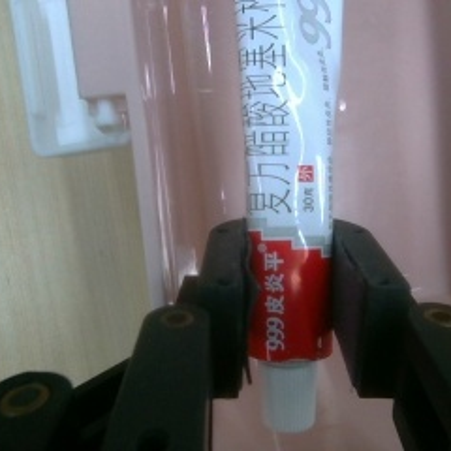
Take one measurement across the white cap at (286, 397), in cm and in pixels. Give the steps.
Physical size ~ 1.2 cm
Opposite edges: (264, 397), (316, 397)
Size in pixels = 316 - 264 = 52 px
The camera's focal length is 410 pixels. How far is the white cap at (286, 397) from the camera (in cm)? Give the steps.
Depth = focal length * physical size / size in pixels = 410 * 1.2 / 52 = 9.5 cm
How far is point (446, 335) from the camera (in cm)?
6.2
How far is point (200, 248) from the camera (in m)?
0.208
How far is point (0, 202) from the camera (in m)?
0.198
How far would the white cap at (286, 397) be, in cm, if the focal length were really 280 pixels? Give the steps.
Depth = focal length * physical size / size in pixels = 280 * 1.2 / 52 = 6.5 cm
